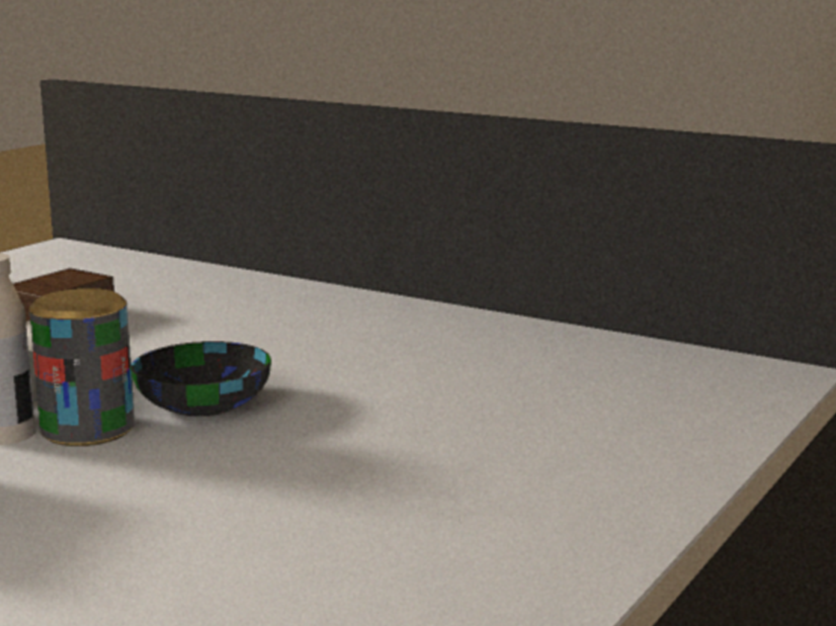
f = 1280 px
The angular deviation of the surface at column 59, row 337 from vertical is 0 degrees.
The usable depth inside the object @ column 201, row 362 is 4cm.
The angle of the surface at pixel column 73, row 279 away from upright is 88 degrees.
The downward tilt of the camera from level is 16 degrees.
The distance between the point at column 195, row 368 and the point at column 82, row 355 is 17cm.
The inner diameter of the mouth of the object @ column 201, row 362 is 11cm.
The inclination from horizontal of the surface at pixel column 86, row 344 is 90 degrees.
